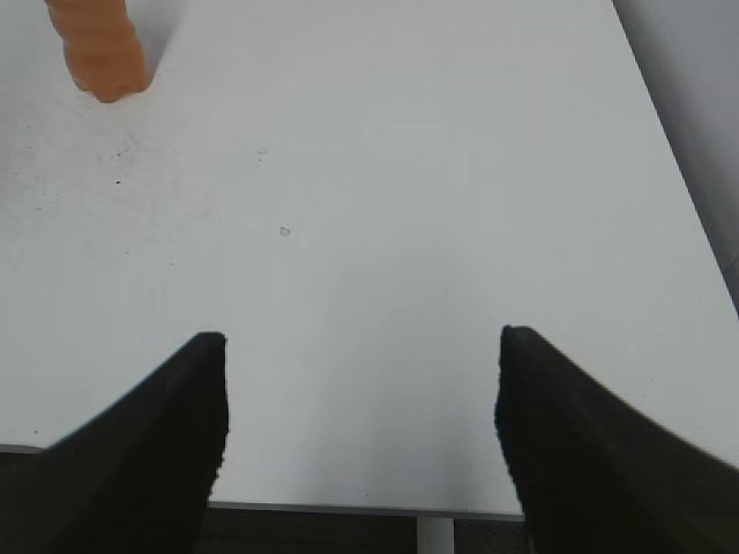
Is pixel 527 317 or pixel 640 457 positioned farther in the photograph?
pixel 527 317

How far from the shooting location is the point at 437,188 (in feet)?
1.484

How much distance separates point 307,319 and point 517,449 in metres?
0.278

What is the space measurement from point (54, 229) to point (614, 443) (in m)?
0.420

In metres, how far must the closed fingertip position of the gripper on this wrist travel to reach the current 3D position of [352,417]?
0.231

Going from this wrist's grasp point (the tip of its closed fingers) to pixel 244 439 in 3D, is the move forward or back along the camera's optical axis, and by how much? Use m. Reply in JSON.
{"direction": "forward", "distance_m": 0.208}

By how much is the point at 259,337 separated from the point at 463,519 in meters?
0.165

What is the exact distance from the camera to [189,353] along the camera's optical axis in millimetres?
104

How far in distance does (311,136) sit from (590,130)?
0.246 meters

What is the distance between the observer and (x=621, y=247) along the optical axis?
429mm

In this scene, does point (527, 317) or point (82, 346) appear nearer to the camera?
point (82, 346)

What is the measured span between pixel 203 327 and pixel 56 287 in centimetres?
10.4

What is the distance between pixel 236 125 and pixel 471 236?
21.9cm

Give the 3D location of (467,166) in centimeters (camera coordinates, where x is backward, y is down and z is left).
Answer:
(-46.8, -7.4, -7.8)

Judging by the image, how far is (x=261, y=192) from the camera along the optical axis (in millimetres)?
438

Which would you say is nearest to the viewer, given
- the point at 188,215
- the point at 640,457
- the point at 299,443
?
the point at 640,457

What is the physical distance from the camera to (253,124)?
0.482 metres

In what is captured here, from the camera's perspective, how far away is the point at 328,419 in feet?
1.111

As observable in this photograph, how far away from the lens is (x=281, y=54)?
53.9 cm

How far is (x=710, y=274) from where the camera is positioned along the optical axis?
0.420 metres

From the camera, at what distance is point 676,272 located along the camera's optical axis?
41.9cm

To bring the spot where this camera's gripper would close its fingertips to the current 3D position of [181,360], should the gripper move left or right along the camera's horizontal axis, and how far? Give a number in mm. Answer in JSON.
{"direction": "left", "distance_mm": 33}

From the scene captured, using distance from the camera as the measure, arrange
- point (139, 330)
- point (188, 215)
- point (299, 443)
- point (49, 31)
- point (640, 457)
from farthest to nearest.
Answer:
point (49, 31) > point (188, 215) > point (139, 330) > point (299, 443) > point (640, 457)

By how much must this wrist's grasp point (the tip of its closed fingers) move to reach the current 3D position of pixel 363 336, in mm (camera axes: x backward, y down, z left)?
(-251, 27, 5)

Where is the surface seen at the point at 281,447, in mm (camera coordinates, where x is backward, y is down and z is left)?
(-328, 110, 52)

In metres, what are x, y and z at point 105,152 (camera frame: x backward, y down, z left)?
(-0.451, -0.082, 0.211)
